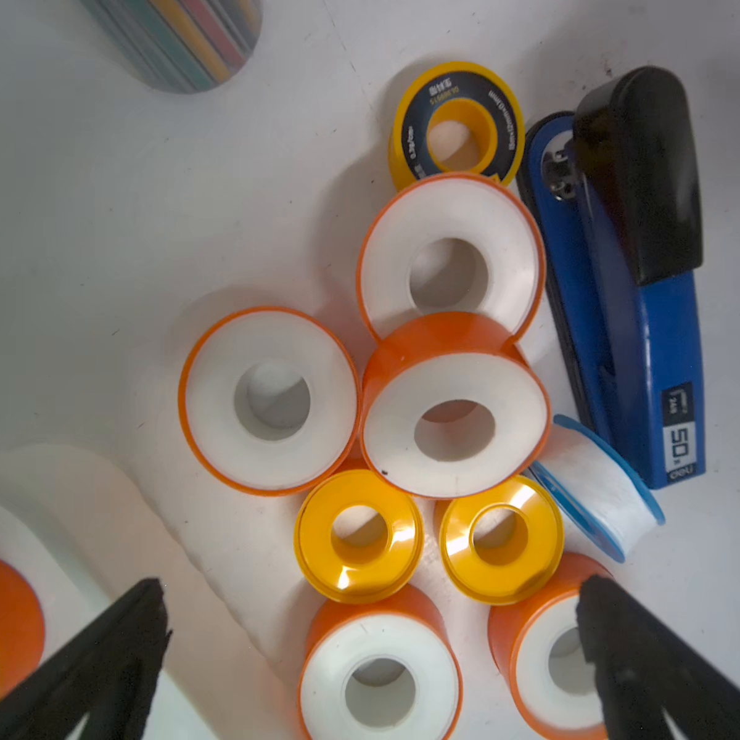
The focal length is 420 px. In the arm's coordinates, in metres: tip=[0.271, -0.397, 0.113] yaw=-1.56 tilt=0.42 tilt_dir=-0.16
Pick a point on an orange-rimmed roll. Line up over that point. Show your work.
Orange-rimmed roll: at (380, 676)
Where the gripper would land: (370, 479)
Offset right in the image ~ 0.005 m
Offset up in the image ~ -0.098 m
Image right, in the arm's axes = (cos(yaw), sin(yaw)) = (cos(-1.56), sin(-1.56)) = (0.011, -1.000)
Image up, in the arm's axes = (-sin(yaw), cos(yaw)) = (1.000, 0.011)
Move = offset right * image right + offset up * image up = 0.005 * (0.011, -1.000) + (-0.098) * (1.000, 0.011) = (-0.098, -0.006) m
New position = tip + move = (0.271, -0.397) + (-0.098, -0.006) = (0.173, -0.403) m
Length of the move = sqrt((-0.098)**2 + (-0.006)**2) = 0.098 m
Already lined up (within 0.02 m)? 0.098 >= 0.02, so no
